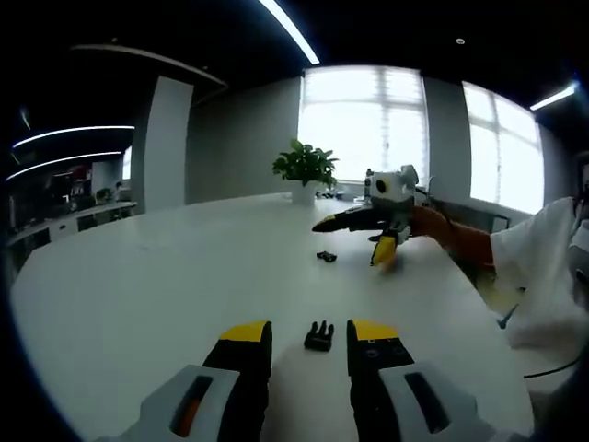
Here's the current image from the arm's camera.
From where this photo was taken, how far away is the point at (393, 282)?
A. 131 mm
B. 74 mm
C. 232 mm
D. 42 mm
C
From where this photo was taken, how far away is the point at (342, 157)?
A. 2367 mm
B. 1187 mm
A
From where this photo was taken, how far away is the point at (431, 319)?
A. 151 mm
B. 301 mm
A
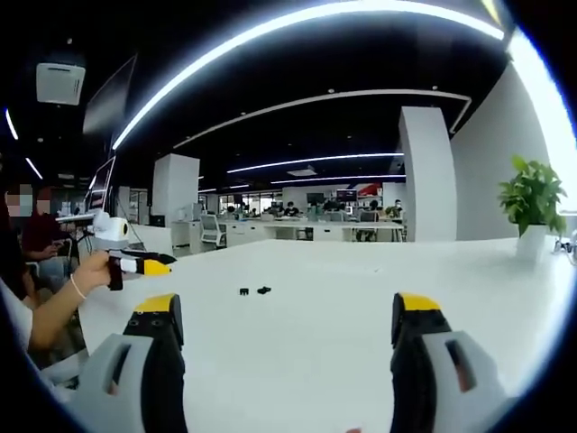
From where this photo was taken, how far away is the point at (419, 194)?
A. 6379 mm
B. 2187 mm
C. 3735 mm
B
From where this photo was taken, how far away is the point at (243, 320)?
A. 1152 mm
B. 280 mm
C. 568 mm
B
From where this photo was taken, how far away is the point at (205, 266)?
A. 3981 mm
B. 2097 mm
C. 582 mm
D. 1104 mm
C
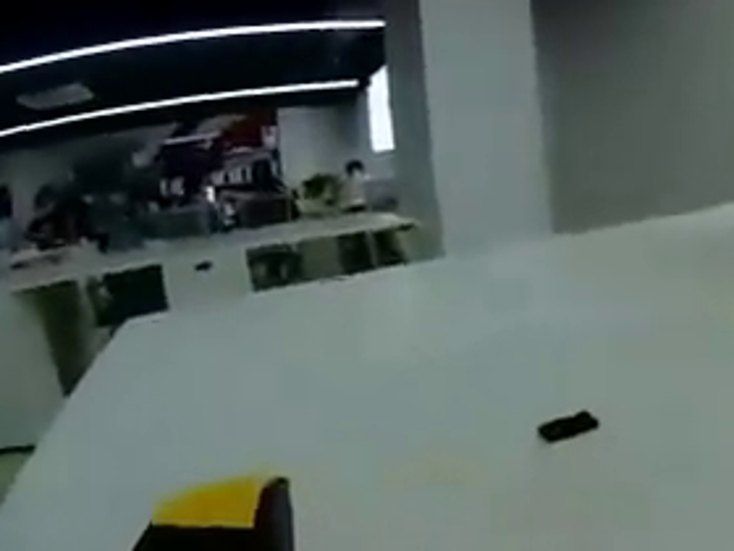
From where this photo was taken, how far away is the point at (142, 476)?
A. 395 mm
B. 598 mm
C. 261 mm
A
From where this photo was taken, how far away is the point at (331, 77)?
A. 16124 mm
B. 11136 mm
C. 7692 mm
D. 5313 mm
D
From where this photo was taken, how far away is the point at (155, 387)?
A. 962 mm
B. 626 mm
B
